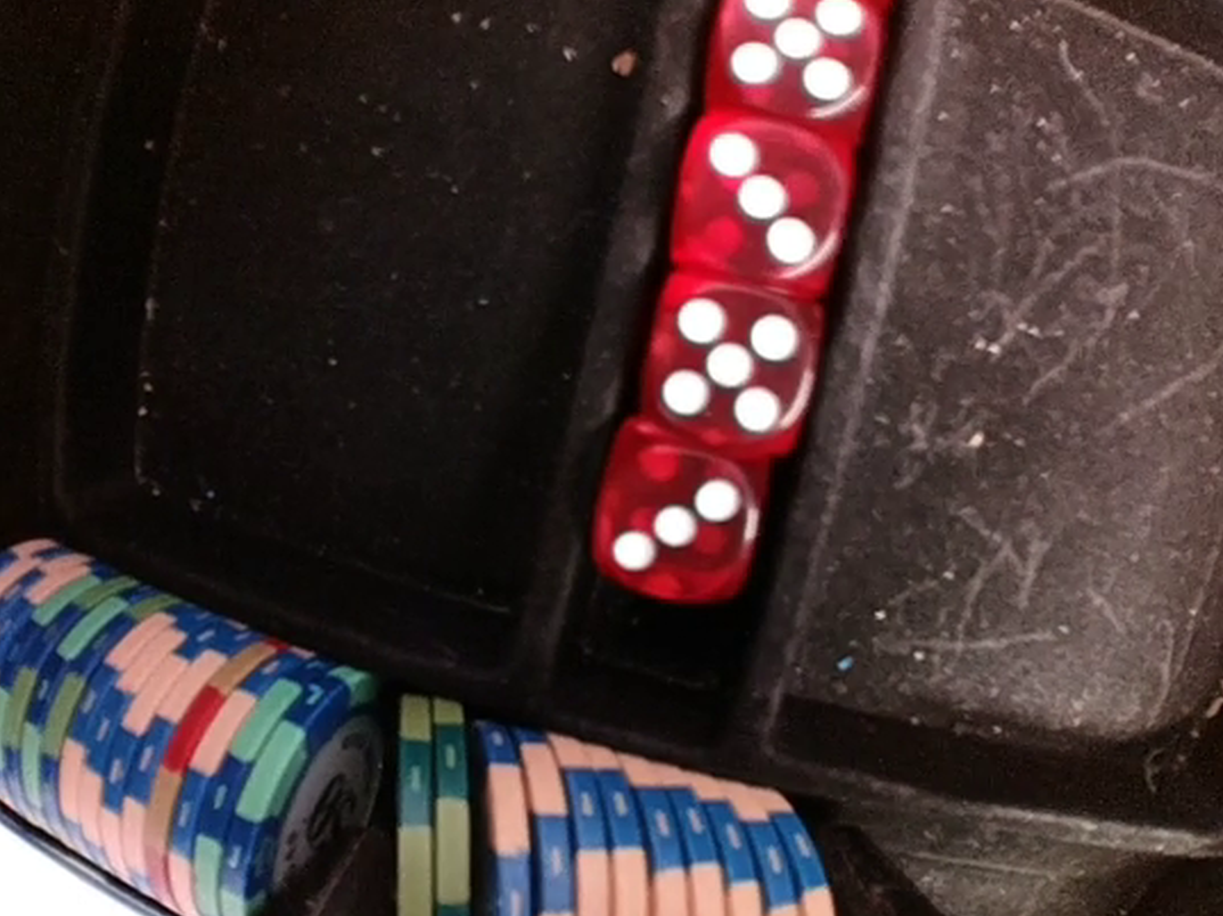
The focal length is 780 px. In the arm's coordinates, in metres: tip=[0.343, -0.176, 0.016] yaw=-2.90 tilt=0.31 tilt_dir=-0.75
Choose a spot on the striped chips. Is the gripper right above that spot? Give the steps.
Striped chips: at (629, 885)
Going straight down, the gripper lands at: (612, 831)
Offset right in the picture ≈ 0.007 m
Offset up in the picture ≈ 0.018 m, ignoring height (the point only appears below the landing spot because of the viewpoint)
Picture right, in the arm's axes = (cos(yaw), sin(yaw)) = (cos(-2.90), sin(-2.90)) = (-0.971, -0.239)
Picture up, in the arm's axes = (-sin(yaw), cos(yaw)) = (0.239, -0.971)
Move = offset right · picture right + offset up · picture up = 0.007 · (-0.971, -0.239) + 0.018 · (0.239, -0.971) = (-0.002, -0.019) m
Goal = tip + move = (0.343, -0.176) + (-0.002, -0.019) = (0.341, -0.195) m
Distance to move = √((-0.002)² + (-0.019)²) = 0.019 m
Lined up (within 0.02 m)? 0.019 < 0.02, so yes
